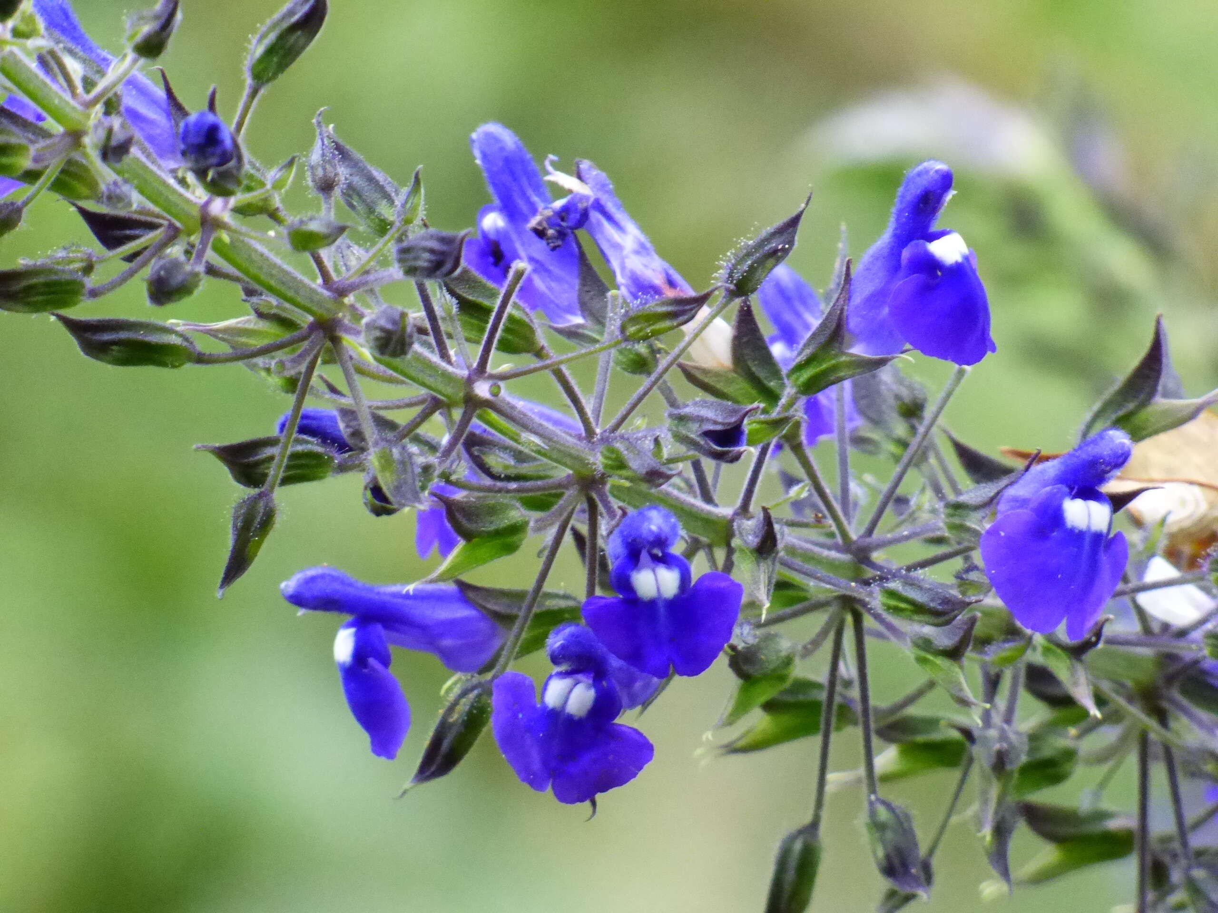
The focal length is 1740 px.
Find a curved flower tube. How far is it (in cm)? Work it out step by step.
Pixel: (398, 628)
Opposite edges: (279, 587), (476, 670)
Size in pixels = √((476 − 279)² + (670 − 587)²) = 214 px
Actual size ≈ 1.9 cm
Depth = focal length × actual size ÷ size in pixels = 1740 × 1.9 ÷ 214 = 15.4 cm
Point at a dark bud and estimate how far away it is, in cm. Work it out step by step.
Pixel: (131, 342)
Opposite edges: (56, 318), (198, 353)
Size in pixels = √((198 − 56)² + (353 − 318)²) = 146 px
Actual size ≈ 1.1 cm
Depth = focal length × actual size ÷ size in pixels = 1740 × 1.1 ÷ 146 = 13.1 cm
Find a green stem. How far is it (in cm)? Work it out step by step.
Pixel: (915, 448)
Opposite edges: (862, 537), (964, 365)
Size in pixels = √((964 − 862)² + (537 − 365)²) = 200 px
Actual size ≈ 1.8 cm
Depth = focal length × actual size ÷ size in pixels = 1740 × 1.8 ÷ 200 = 15.7 cm
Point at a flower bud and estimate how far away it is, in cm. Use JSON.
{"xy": [895, 845], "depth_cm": 16.0}
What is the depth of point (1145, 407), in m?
0.159
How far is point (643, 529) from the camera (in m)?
0.139
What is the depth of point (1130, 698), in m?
0.171
